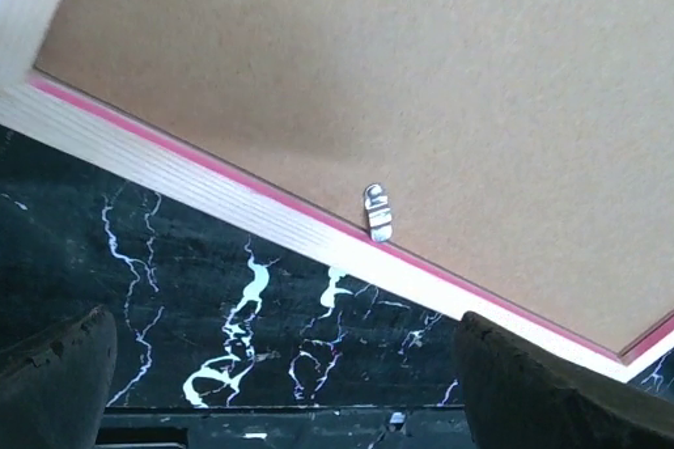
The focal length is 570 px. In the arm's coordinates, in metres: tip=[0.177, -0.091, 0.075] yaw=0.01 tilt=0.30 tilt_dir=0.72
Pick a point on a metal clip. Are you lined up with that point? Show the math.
Metal clip: at (377, 208)
Spot straight below the gripper: (253, 221)
Gap right in the image ≈ 0.046 m
Gap up in the image ≈ -0.005 m, ignoring height (the point only appears above the landing spot because of the viewpoint)
Image right, in the arm's axes = (cos(yaw), sin(yaw)) = (cos(0.01), sin(0.01)) = (1.000, 0.010)
Image up, in the arm's axes = (-sin(yaw), cos(yaw)) = (-0.010, 1.000)
Move = gap right × image right + gap up × image up = 0.046 × (1.000, 0.010) + (-0.005) × (-0.010, 1.000) = (0.046, -0.005) m
Target = tip + move = (0.177, -0.091) + (0.046, -0.005) = (0.223, -0.096) m
Length of the move = √(0.046² + (-0.005)²) = 0.046 m
Lined up (within 0.02 m)? 0.046 ≥ 0.02, so no
